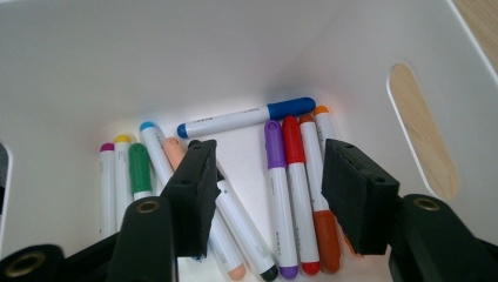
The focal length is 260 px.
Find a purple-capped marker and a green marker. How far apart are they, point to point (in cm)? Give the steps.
Purple-capped marker: at (275, 154), depth: about 22.9 cm
Green marker: at (139, 155), depth: about 22.7 cm
Gap across the image: about 12.1 cm
Depth gap = 22.9 - 22.7 = 0.2 cm
Straight-line distance = sqrt(gap across the image^2 + depth gap^2) = sqrt(12.1^2 + 0.2^2) = 12.1 cm
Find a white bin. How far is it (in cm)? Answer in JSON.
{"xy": [113, 64], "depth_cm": 17.7}
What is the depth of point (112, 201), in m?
0.218
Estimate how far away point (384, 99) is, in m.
0.173
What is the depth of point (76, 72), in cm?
17.5
